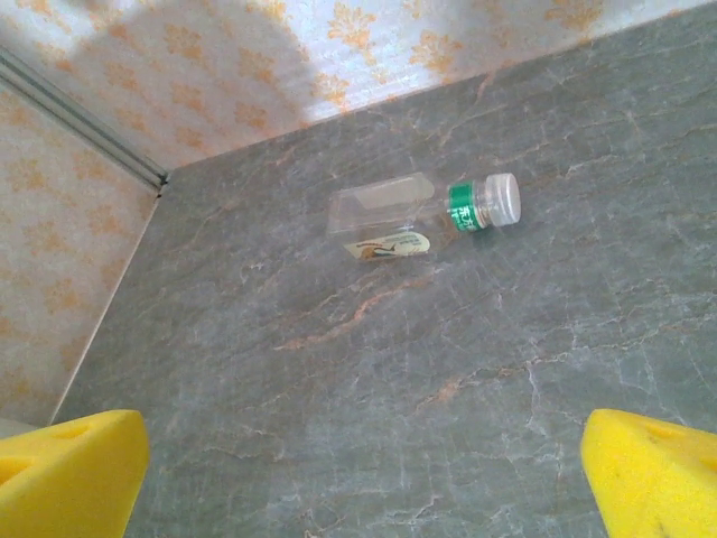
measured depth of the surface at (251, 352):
45.0 centimetres
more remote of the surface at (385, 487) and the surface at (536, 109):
the surface at (536, 109)
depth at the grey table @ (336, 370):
38.6 centimetres
